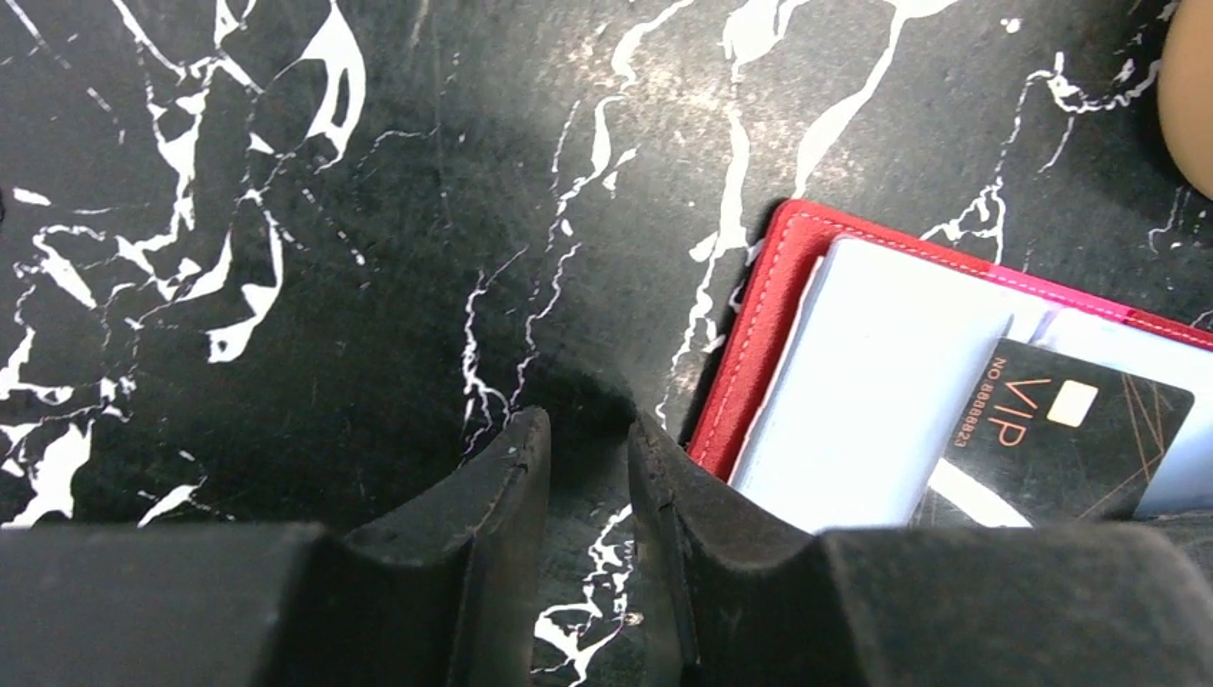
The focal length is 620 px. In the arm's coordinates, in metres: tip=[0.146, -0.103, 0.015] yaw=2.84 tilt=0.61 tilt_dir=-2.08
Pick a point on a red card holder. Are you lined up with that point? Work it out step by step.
Red card holder: at (806, 225)
Spot straight below the gripper: (584, 418)
Offset right in the picture ≈ 0.052 m
Offset up in the picture ≈ 0.046 m
Picture right, in the arm's axes = (cos(yaw), sin(yaw)) = (cos(2.84), sin(2.84)) = (-0.955, 0.297)
Picture up, in the arm's axes = (-sin(yaw), cos(yaw)) = (-0.297, -0.955)
Move = offset right × picture right + offset up × picture up = 0.052 × (-0.955, 0.297) + 0.046 × (-0.297, -0.955) = (-0.063, -0.028) m
Goal = tip + move = (0.146, -0.103) + (-0.063, -0.028) = (0.083, -0.131) m
Distance to move = √((-0.063)² + (-0.028)²) = 0.069 m
Lined up (within 0.02 m)? 0.069 ≥ 0.02, so no
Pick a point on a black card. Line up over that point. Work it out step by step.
Black card: at (1067, 428)
Spot straight below the gripper: (584, 418)
Offset right in the picture ≈ 0.132 m
Offset up in the picture ≈ -0.008 m
Picture right, in the arm's axes = (cos(yaw), sin(yaw)) = (cos(2.84), sin(2.84)) = (-0.955, 0.297)
Picture up, in the arm's axes = (-sin(yaw), cos(yaw)) = (-0.297, -0.955)
Move = offset right × picture right + offset up × picture up = 0.132 × (-0.955, 0.297) + (-0.008) × (-0.297, -0.955) = (-0.124, 0.047) m
Goal = tip + move = (0.146, -0.103) + (-0.124, 0.047) = (0.022, -0.056) m
Distance to move = √((-0.124)² + 0.047²) = 0.133 m
Lined up before moving (within 0.02 m)? 0.133 ≥ 0.02, so no
